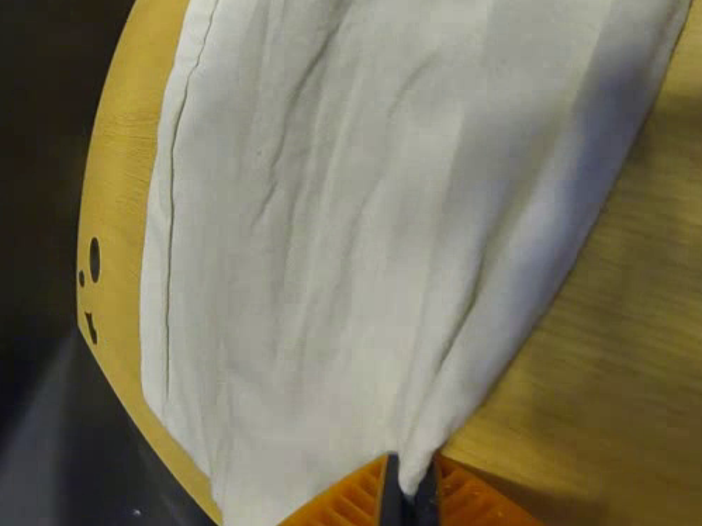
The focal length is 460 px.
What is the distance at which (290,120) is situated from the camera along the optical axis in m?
0.198

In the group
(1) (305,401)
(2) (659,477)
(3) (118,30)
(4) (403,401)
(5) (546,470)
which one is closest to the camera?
(2) (659,477)

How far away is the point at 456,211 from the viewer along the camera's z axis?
0.136 metres

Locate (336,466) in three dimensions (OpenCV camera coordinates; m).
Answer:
(-0.009, 0.096, 0.170)

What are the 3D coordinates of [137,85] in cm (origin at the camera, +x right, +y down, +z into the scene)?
(-23.2, -20.9, 40.4)

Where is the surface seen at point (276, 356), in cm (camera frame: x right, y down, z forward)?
(-3.5, 4.8, 20.0)

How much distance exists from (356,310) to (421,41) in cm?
11.6

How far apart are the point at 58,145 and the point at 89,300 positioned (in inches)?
9.48

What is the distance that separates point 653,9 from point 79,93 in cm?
65.1

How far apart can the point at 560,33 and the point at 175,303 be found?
11.05 inches

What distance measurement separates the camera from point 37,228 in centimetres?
51.2

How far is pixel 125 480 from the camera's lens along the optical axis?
1.721ft

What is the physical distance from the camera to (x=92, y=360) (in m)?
0.593

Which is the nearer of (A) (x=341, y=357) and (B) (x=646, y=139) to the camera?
(B) (x=646, y=139)

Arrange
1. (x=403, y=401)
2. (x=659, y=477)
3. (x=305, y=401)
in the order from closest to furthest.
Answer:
(x=659, y=477), (x=403, y=401), (x=305, y=401)

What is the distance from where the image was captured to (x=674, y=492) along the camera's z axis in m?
0.086

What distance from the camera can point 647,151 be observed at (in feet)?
0.313

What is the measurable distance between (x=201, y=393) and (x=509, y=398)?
0.681 feet

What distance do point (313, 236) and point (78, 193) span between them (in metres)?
0.542

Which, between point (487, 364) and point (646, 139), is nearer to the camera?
point (646, 139)

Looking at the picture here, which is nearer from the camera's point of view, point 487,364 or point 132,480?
point 487,364

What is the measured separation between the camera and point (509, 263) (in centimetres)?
12.1

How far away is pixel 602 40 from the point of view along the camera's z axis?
9.8 centimetres
